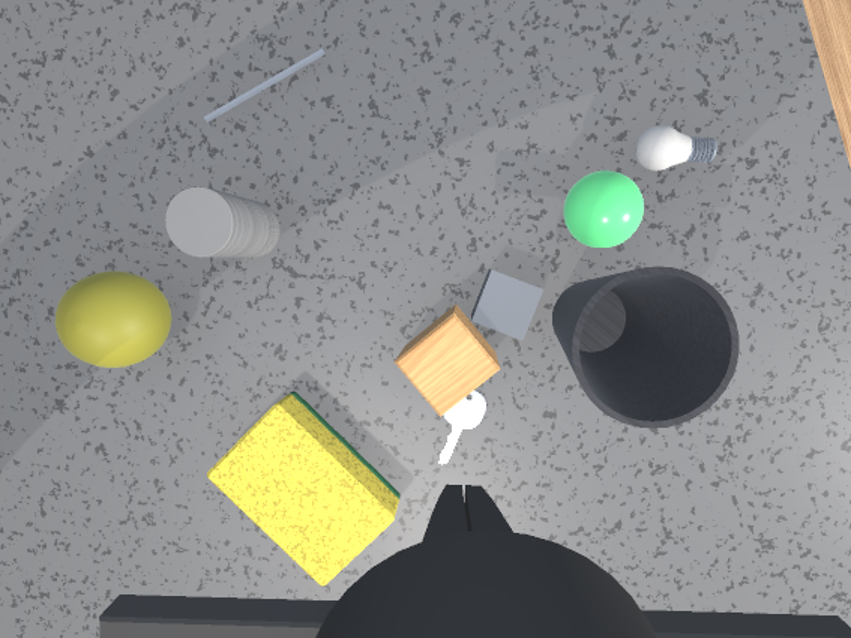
**fingers to the cube at [506, 303] how far**
approx 148 mm

**fingers to the sponge at [306, 488] how far**
approx 181 mm

**fingers to the cup how far**
approx 167 mm

